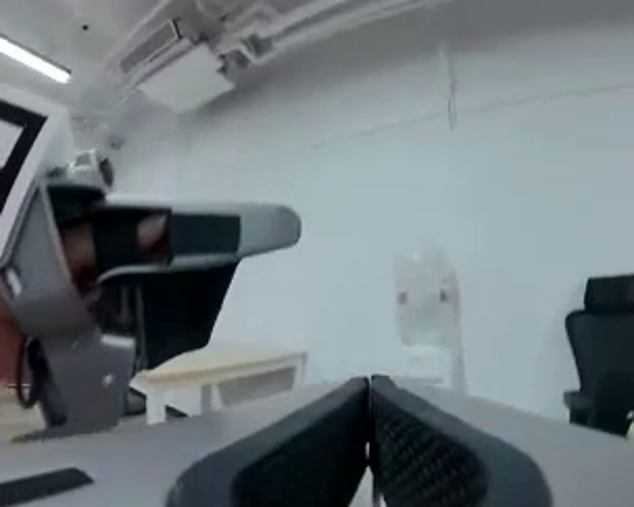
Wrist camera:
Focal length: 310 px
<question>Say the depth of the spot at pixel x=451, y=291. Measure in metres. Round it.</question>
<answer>1.4 m</answer>
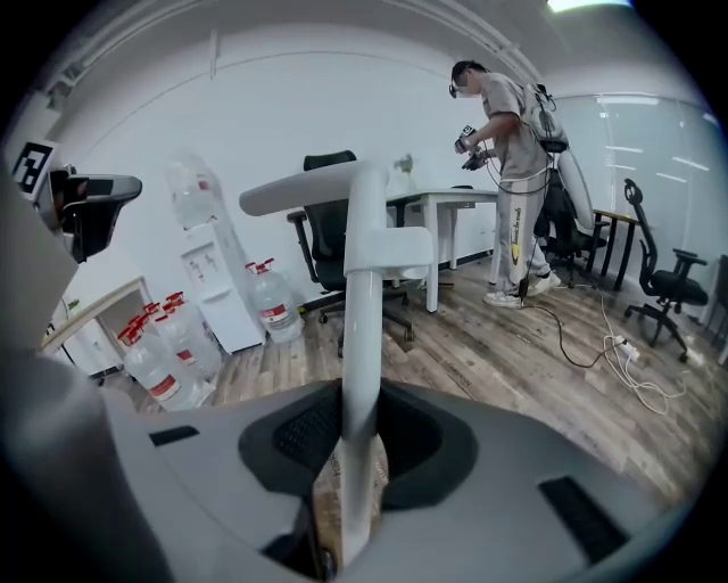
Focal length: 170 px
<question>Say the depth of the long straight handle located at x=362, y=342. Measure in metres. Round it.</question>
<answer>0.1 m</answer>
